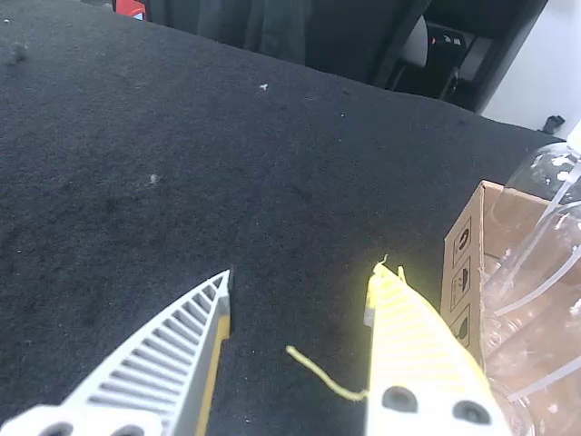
distance camera the point at (40, 332) 20.9 cm
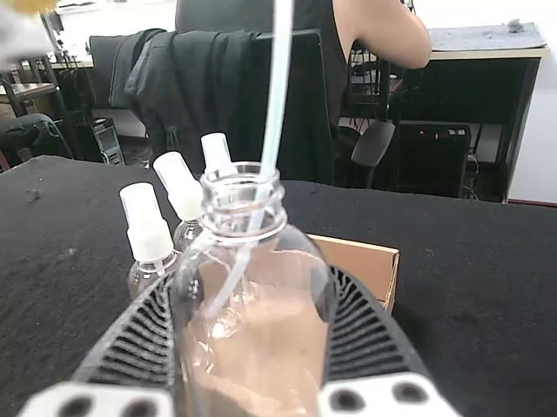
distance camera the point at (180, 188) 25.7 cm
